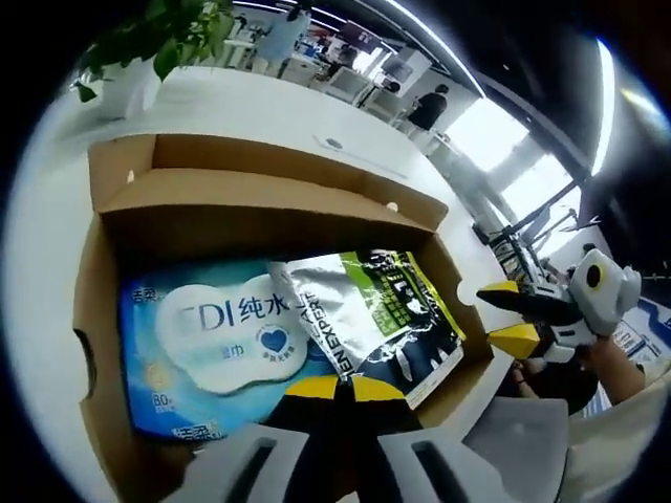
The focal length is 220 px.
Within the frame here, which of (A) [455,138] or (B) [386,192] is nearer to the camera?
(B) [386,192]

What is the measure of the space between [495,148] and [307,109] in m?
4.758

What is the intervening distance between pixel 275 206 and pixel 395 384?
0.132 metres

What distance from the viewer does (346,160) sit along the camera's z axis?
16.51 inches

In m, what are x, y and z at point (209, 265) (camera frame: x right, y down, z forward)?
(-0.093, -0.005, 0.130)

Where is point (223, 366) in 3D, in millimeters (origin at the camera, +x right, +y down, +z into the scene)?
(-70, 53, 104)

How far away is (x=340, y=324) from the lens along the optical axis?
0.135 metres

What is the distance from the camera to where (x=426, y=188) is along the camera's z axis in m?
0.623

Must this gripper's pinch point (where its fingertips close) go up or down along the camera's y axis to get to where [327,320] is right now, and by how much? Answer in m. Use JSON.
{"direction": "up", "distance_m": 0.022}

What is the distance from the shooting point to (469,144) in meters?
3.641

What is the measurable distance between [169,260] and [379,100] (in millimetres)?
3326

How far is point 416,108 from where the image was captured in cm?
238.6

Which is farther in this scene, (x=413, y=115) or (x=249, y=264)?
(x=413, y=115)

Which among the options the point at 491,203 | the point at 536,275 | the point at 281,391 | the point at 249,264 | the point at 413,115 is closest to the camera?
the point at 281,391

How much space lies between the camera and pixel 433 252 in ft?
0.751

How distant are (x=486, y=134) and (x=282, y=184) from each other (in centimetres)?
525.0

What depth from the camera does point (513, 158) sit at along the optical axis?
305.4cm

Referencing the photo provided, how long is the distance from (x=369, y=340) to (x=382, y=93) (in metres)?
3.318

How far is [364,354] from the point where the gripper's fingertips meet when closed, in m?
0.014

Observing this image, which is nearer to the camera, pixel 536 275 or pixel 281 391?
pixel 281 391

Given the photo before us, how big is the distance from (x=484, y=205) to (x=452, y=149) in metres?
2.578

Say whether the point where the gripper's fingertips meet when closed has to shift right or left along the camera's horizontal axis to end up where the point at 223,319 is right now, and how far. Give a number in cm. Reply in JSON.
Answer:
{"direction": "left", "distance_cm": 7.2}

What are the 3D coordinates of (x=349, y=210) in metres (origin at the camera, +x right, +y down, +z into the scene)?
(0.003, -0.051, 0.173)

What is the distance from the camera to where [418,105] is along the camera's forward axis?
7.667 ft

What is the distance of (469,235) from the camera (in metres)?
0.639

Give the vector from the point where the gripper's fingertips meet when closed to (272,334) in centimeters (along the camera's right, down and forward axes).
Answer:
(-4.3, -1.3, 0.3)

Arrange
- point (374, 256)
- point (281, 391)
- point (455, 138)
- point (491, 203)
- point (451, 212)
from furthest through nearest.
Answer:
point (455, 138)
point (491, 203)
point (451, 212)
point (374, 256)
point (281, 391)
